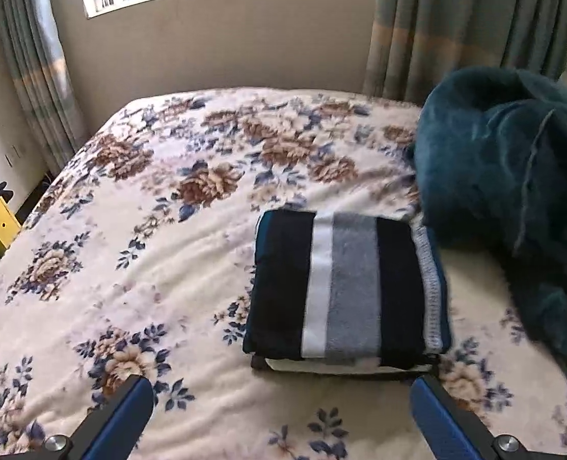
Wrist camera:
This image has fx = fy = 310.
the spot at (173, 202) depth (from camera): 65.2 cm
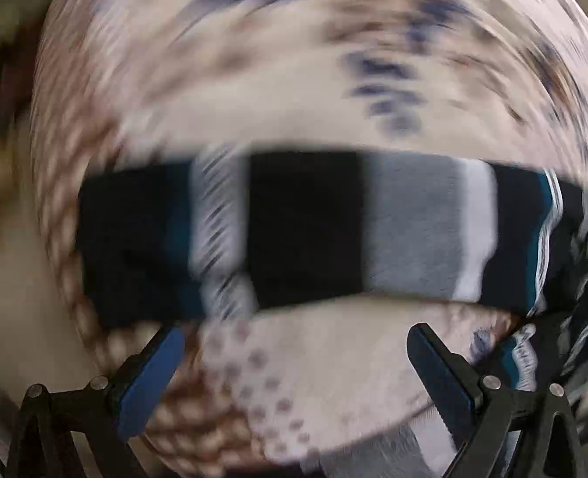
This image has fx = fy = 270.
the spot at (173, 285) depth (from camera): 13.9 cm
